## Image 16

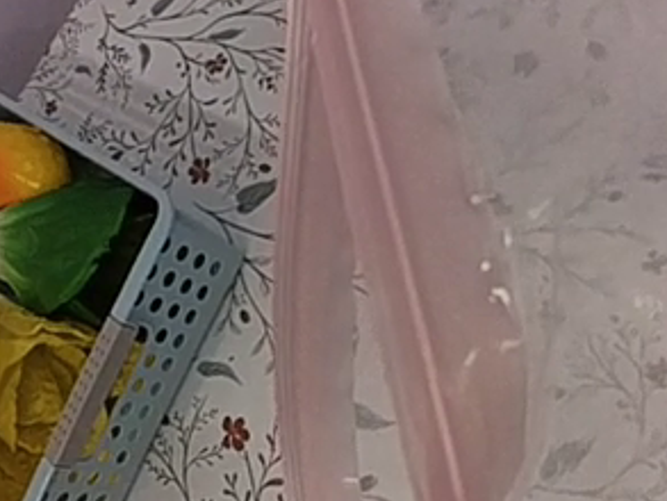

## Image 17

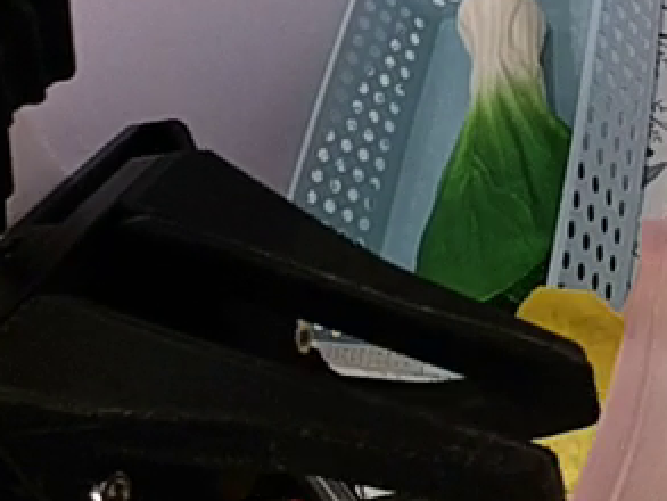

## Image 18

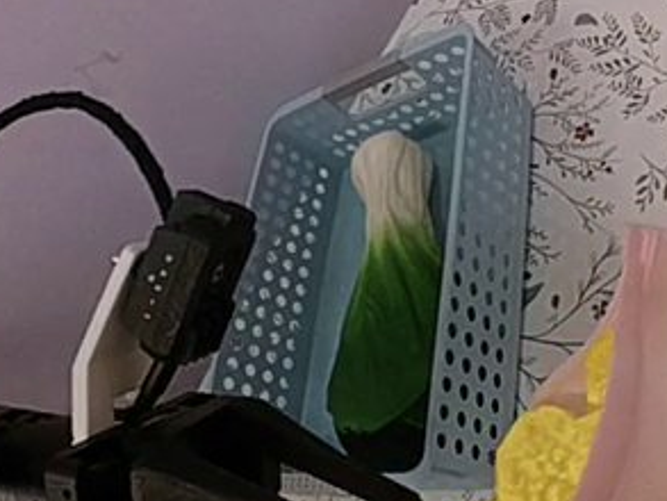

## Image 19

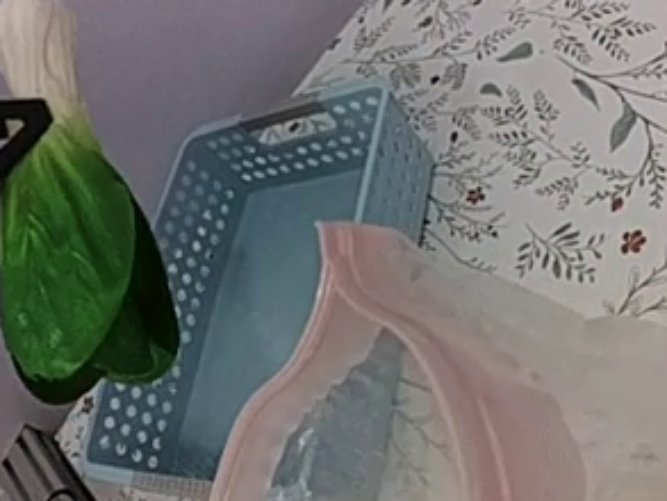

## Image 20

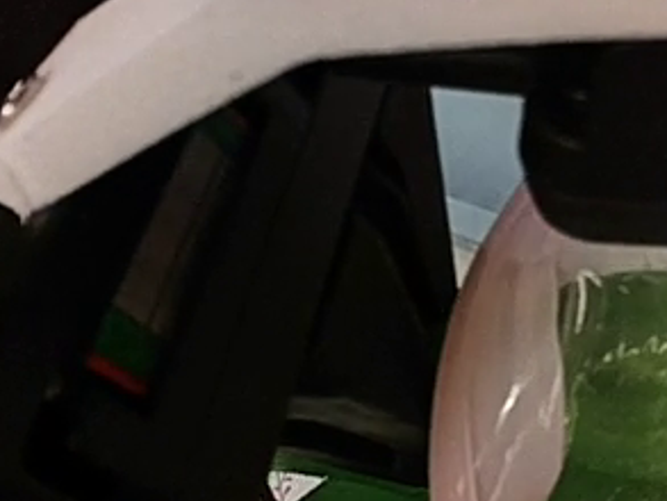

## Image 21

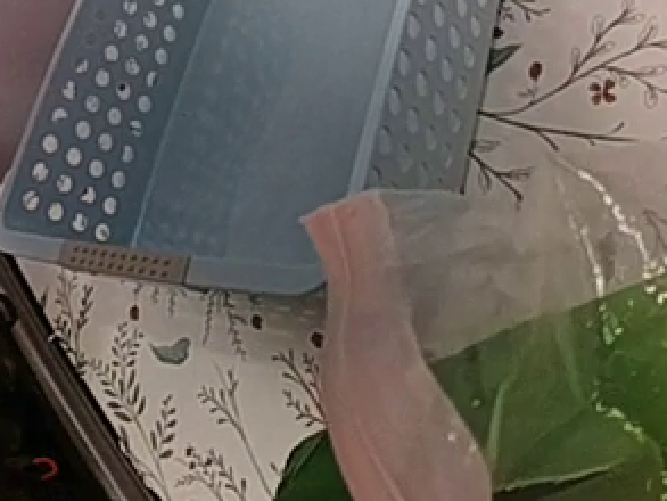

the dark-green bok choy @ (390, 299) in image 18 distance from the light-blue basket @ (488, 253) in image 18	64 mm
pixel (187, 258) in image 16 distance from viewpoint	392 mm
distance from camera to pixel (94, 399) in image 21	402 mm
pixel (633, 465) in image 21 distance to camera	206 mm
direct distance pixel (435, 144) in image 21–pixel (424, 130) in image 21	13 mm
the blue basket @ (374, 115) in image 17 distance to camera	536 mm
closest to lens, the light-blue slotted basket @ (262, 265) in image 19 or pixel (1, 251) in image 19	Pixel (1, 251) in image 19
